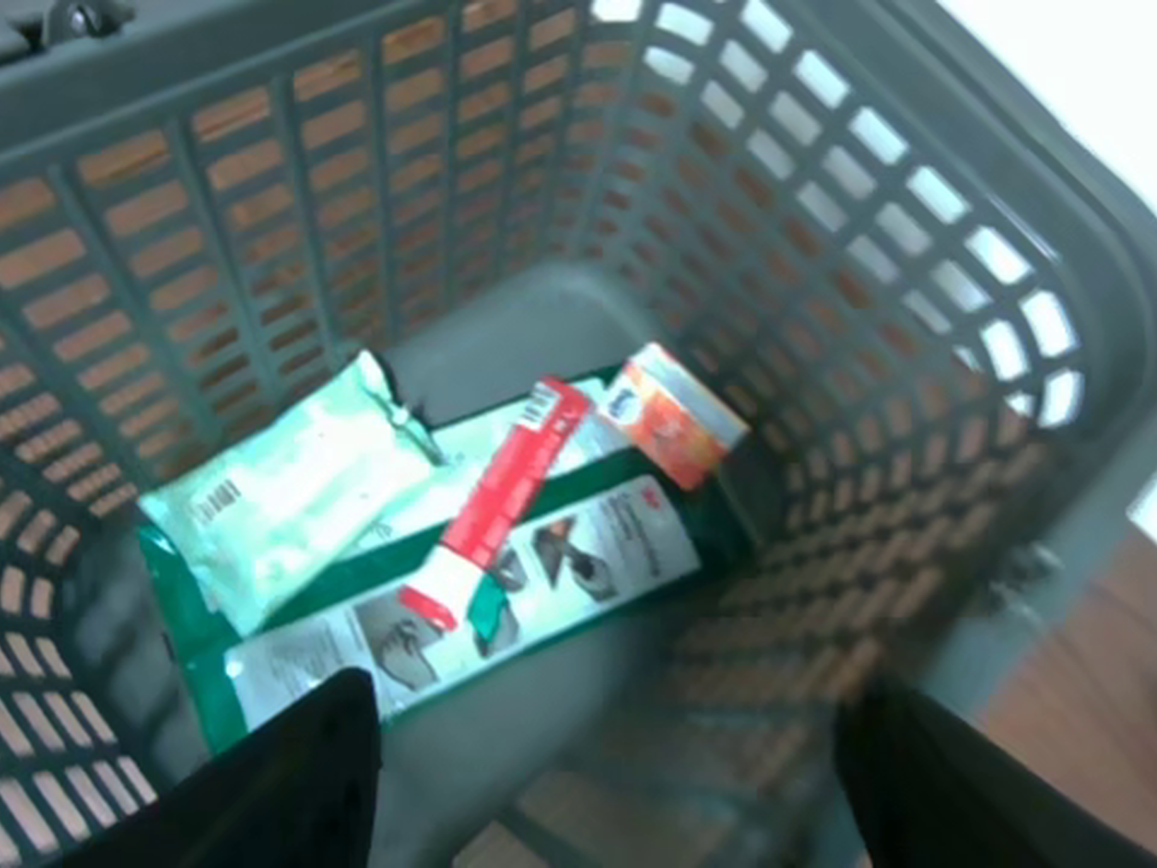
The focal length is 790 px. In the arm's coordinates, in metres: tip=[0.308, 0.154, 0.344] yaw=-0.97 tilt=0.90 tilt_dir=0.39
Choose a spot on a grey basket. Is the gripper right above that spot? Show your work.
Grey basket: at (497, 189)
Going straight down, the gripper lands at: (427, 763)
Offset right in the picture ≈ 0.001 m
Offset up in the picture ≈ 0.267 m
Picture right, in the arm's axes = (cos(yaw), sin(yaw)) = (cos(-0.97), sin(-0.97)) = (0.565, -0.825)
Picture up, in the arm's axes = (-sin(yaw), cos(yaw)) = (0.825, 0.565)
Move = offset right × picture right + offset up × picture up = 0.001 × (0.565, -0.825) + 0.267 × (0.825, 0.565) = (0.221, 0.150) m
Target = tip + move = (0.308, 0.154) + (0.221, 0.150) = (0.529, 0.304) m
Distance to move = √(0.221² + 0.150²) = 0.267 m
Lined up (within 0.02 m)? 0.267 ≥ 0.02, so no
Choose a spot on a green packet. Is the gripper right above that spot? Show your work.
Green packet: at (620, 538)
Going straight down, the gripper lands at: (427, 763)
Offset right in the picture ≈ 0.092 m
Offset up in the picture ≈ 0.117 m
Picture right, in the arm's axes = (cos(yaw), sin(yaw)) = (cos(-0.97), sin(-0.97)) = (0.565, -0.825)
Picture up, in the arm's axes = (-sin(yaw), cos(yaw)) = (0.825, 0.565)
Move = offset right × picture right + offset up × picture up = 0.092 × (0.565, -0.825) + 0.117 × (0.825, 0.565) = (0.149, -0.010) m
Target = tip + move = (0.308, 0.154) + (0.149, -0.010) = (0.457, 0.144) m
Distance to move = √(0.149² + (-0.010)²) = 0.149 m
Lined up (within 0.02 m)? 0.149 ≥ 0.02, so no
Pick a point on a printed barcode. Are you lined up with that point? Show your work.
Printed barcode: at (220, 497)
Going straight down, the gripper lands at: (427, 763)
Offset right in the picture ≈ -0.113 m
Offset up in the picture ≈ 0.117 m
Picture right, in the arm's axes = (cos(yaw), sin(yaw)) = (cos(-0.97), sin(-0.97)) = (0.565, -0.825)
Picture up, in the arm's axes = (-sin(yaw), cos(yaw)) = (0.825, 0.565)
Move = offset right × picture right + offset up × picture up = -0.113 × (0.565, -0.825) + 0.117 × (0.825, 0.565) = (0.033, 0.159) m
Target = tip + move = (0.308, 0.154) + (0.033, 0.159) = (0.341, 0.313) m
Distance to move = √(0.033² + 0.159²) = 0.162 m
Lined up (within 0.02 m)? 0.162 ≥ 0.02, so no
